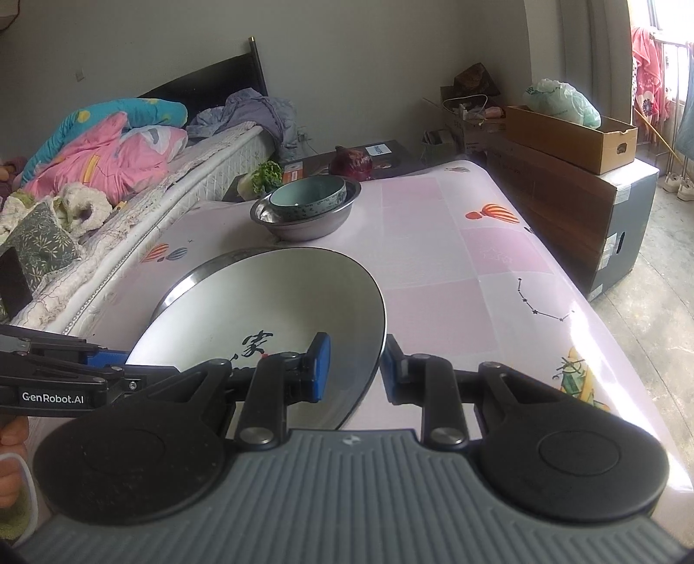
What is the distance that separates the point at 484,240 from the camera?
1.258 feet

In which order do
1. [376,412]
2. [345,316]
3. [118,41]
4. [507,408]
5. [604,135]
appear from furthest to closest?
[118,41], [604,135], [376,412], [345,316], [507,408]

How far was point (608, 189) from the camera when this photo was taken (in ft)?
2.057

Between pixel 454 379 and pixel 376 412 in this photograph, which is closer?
pixel 454 379

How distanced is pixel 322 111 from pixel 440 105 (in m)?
0.724

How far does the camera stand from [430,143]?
167.0 cm

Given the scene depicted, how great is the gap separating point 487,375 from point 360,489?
2.06 inches

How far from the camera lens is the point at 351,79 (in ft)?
5.627

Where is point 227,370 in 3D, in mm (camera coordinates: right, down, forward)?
(-36, 31, 85)

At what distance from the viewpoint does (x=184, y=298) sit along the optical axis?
20.6cm

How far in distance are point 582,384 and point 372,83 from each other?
1928 mm

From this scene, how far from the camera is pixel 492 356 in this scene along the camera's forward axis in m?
0.246

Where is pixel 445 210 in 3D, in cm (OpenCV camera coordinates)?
(13.9, -8.0, 46.3)

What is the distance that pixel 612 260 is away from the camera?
766 millimetres

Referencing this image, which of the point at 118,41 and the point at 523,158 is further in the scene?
the point at 118,41

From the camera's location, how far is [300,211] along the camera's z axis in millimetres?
430

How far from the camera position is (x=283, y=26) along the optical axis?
1508 millimetres

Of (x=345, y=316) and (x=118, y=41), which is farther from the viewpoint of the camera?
(x=118, y=41)

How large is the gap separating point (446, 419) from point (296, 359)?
53 millimetres

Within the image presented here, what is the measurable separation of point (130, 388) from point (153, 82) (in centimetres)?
229.7

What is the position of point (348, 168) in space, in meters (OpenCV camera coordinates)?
(-0.005, -0.209, 0.689)

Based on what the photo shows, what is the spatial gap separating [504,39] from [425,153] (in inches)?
31.23

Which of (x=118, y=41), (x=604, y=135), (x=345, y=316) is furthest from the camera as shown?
(x=118, y=41)
